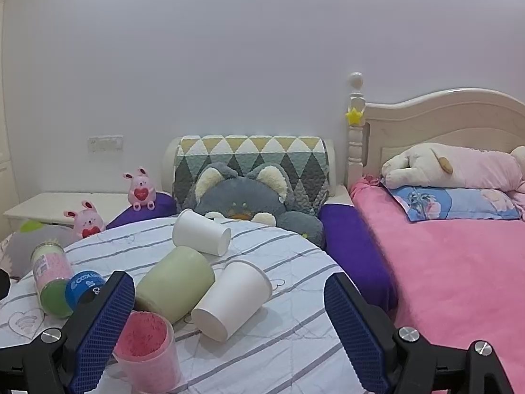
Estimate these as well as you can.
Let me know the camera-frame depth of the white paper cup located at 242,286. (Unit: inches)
13.0 in.

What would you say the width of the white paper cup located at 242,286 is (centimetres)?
5.8 cm.

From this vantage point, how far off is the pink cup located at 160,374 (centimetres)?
23.2 cm.

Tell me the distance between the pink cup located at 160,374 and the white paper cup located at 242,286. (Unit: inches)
5.5 in.

